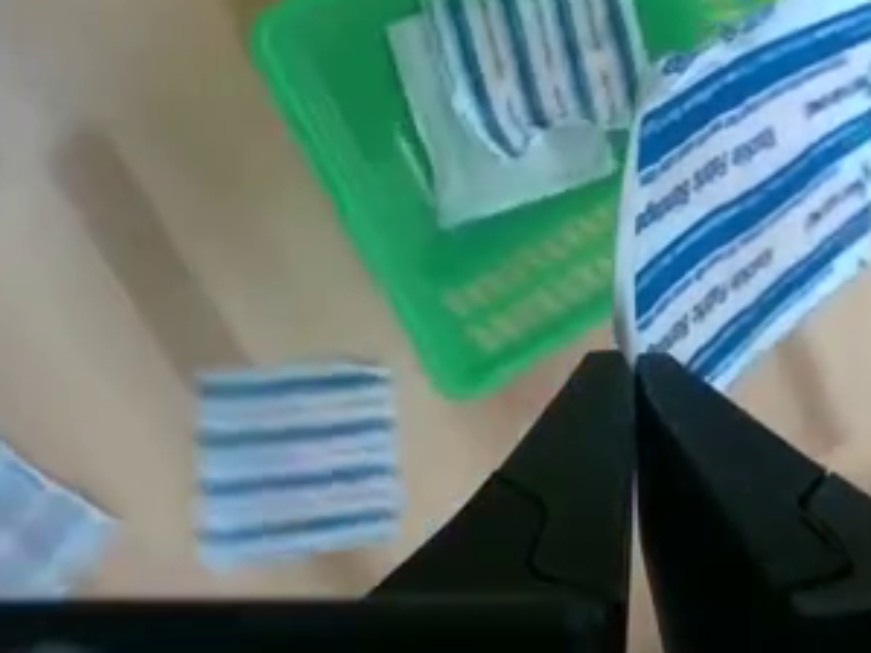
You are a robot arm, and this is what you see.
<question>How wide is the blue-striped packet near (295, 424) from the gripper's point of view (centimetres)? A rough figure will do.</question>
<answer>6 centimetres</answer>
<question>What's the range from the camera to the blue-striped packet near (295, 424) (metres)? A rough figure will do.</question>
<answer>0.30 metres</answer>
